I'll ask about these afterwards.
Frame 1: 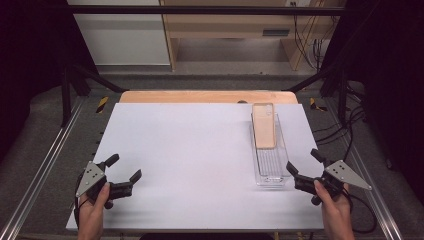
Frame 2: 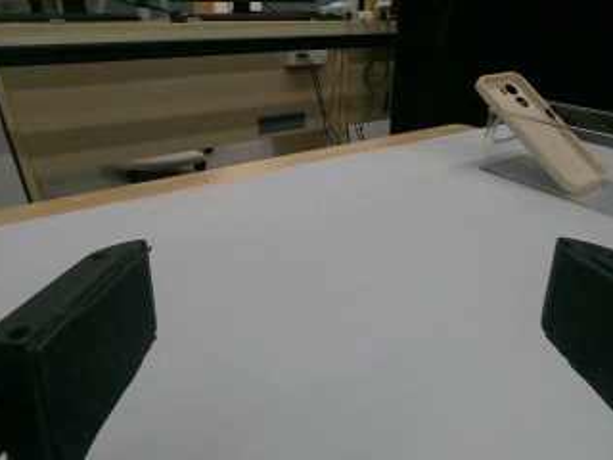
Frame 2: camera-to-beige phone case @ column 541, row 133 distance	451 millimetres
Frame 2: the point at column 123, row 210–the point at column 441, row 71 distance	1324 millimetres
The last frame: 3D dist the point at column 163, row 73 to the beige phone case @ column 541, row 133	1209 millimetres
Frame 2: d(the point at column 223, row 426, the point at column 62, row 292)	148 millimetres
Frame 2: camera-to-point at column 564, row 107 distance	494 millimetres
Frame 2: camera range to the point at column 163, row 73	1335 millimetres
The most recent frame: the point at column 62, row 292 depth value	68 millimetres
